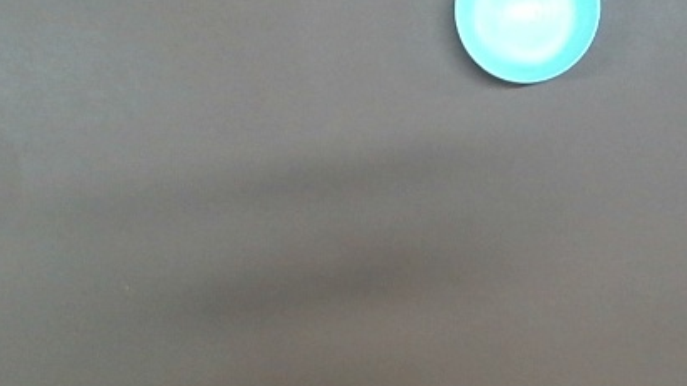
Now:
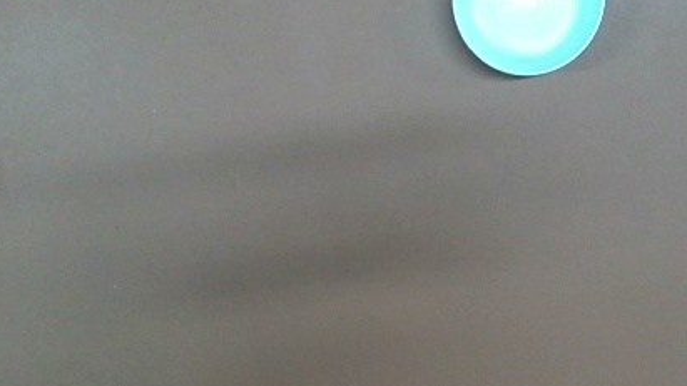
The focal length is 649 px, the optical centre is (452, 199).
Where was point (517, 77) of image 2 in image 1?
[517, 85]
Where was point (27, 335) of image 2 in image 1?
[40, 334]
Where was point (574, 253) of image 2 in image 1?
[572, 255]
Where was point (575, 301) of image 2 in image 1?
[574, 303]
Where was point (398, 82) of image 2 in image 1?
[403, 90]
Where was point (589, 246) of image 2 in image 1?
[586, 249]
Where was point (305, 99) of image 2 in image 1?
[313, 106]
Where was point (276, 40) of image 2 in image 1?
[286, 50]
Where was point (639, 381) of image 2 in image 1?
[636, 383]
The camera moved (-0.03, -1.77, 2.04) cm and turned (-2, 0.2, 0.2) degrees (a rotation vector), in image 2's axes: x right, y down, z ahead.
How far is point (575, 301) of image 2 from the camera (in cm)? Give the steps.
Same point in image 1: (574, 303)
Lens distortion: small
Corrected for the turn = (574, 303) rotated by (2, -0.2, -0.2) degrees = (571, 279)
Parallax in y = 279 − 301 = -22 px
Pixels from centre = 279 − 199 = 80 px
Depth = (focal length × move down − pixels from centre × move ahead) ÷ parallax = (649 × (-1.77) − 80 × 2.04) ÷ (-22) = (-1148.73 − 163.2) ÷ (-22) = -1311.93 ÷ (-22) = 59.6 cm
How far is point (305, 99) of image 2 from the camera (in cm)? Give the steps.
Same point in image 1: (313, 106)
Lens distortion: small
Corrected for the turn = (313, 106) rotated by (2, -0.2, -0.2) degrees = (309, 83)
Parallax in y = 83 − 99 = -16 px
Pixels from centre = 83 − 199 = -116 px
Depth = (focal length × move down − pixels from centre × move ahead) ÷ parallax = (649 × (-1.77) − (-116) × 2.04) ÷ (-16) = (-1148.73 − (-236.64)) ÷ (-16) = -912.09 ÷ (-16) = 57.0 cm
